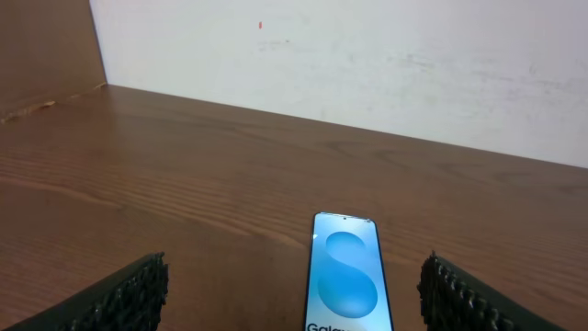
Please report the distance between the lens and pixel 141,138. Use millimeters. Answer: About 482 mm
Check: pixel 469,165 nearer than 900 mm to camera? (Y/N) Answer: Y
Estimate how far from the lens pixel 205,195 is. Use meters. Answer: About 0.377 m
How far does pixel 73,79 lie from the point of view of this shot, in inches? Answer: About 23.0 in
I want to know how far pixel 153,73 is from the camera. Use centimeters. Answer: About 63.1 cm
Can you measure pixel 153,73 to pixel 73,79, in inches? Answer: About 5.8 in
